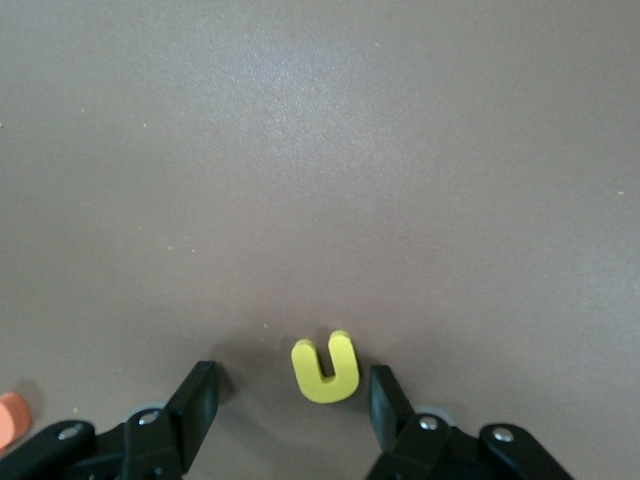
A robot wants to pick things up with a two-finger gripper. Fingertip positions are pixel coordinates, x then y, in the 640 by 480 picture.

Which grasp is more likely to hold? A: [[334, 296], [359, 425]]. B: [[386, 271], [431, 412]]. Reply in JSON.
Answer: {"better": "A", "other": "misses"}

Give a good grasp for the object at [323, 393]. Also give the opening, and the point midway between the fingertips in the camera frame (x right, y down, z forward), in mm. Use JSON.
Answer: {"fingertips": [[271, 380], [383, 349]], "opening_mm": 46, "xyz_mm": [2, 49, 152]}

